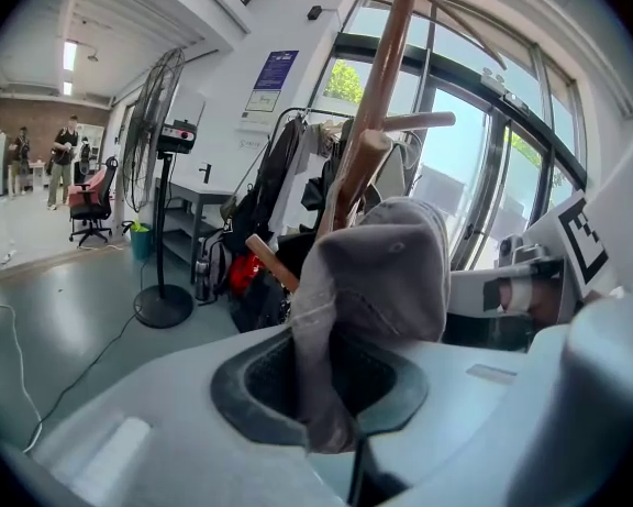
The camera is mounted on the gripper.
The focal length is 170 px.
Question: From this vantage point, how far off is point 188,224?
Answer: Maybe 1190mm.

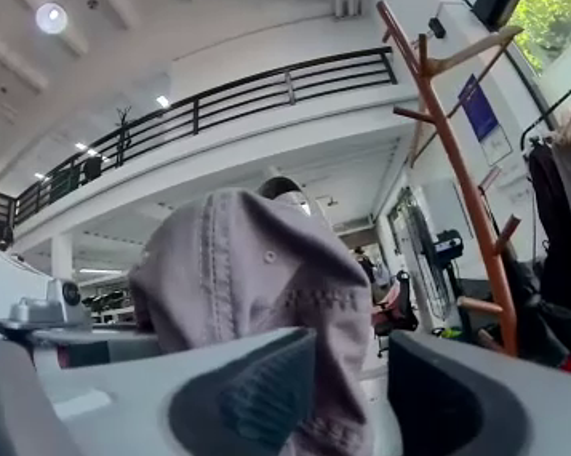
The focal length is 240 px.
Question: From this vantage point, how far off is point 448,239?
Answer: Maybe 1025mm.

